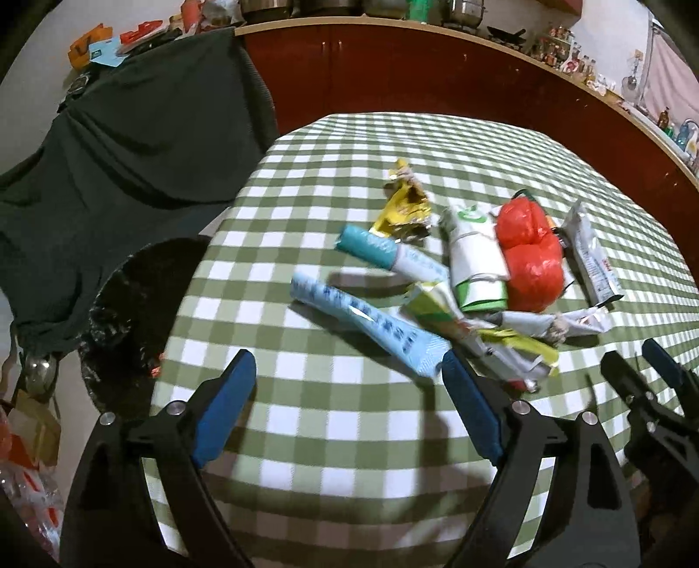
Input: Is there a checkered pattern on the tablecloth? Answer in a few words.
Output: Yes, it's checkered.
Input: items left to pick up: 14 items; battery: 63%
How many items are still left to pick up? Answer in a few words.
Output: 14 items
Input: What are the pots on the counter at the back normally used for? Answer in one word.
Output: Cooking
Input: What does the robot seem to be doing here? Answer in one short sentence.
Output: It seems to be clearing used wrappers and packaging off the table.
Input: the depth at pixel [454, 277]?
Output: 14.5 cm
